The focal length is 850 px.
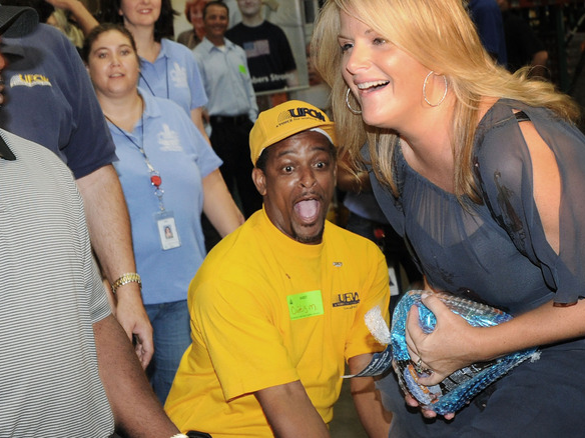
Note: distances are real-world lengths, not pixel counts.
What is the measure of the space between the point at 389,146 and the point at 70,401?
1.04m

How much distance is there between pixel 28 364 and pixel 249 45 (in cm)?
430

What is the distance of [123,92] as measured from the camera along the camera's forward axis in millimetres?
3896

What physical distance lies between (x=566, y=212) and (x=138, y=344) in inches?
61.7

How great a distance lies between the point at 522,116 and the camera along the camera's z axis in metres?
1.81

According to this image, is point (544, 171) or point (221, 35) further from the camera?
point (221, 35)

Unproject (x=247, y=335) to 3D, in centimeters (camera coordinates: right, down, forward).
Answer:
(-13, 34, 245)

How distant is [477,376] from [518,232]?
1.15 feet

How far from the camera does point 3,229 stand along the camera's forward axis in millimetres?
1891

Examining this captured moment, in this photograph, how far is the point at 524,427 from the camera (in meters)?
1.85

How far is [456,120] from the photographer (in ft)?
6.34

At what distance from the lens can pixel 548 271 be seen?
183 centimetres

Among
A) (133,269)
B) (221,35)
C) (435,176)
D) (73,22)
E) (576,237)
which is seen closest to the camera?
(576,237)

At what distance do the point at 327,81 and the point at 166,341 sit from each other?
160 cm

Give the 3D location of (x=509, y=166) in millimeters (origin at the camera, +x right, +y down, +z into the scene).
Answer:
(452, -110, 1762)

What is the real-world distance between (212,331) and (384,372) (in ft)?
1.74

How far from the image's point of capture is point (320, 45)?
2348 mm

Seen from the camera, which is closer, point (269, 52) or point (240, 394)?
point (240, 394)

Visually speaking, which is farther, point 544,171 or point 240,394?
point 240,394

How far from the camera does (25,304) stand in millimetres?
1899

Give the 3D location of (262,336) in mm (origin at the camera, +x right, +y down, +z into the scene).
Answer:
(-86, 342, 2459)

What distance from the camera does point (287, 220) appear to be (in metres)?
2.81

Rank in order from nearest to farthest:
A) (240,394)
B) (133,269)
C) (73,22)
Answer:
(240,394) < (133,269) < (73,22)
